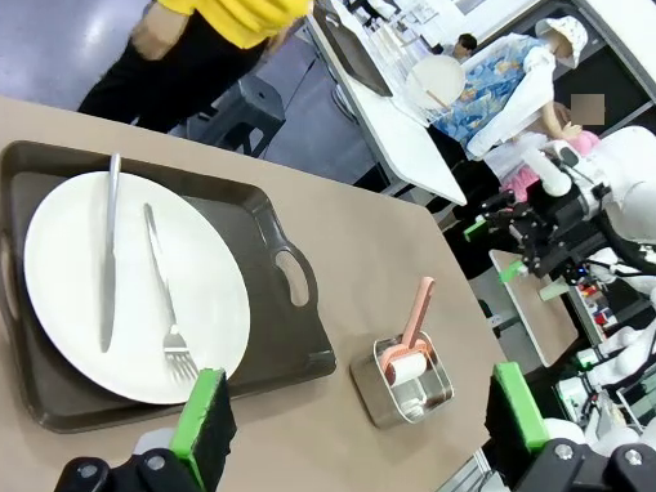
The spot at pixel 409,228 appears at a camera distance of 109.0 centimeters.
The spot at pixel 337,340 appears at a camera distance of 65.4 centimeters.
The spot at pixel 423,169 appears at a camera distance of 151.2 centimeters.
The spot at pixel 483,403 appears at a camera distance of 89.4 centimeters.
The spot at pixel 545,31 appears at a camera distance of 184.9 centimeters.
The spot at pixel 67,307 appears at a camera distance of 36.7 centimeters.
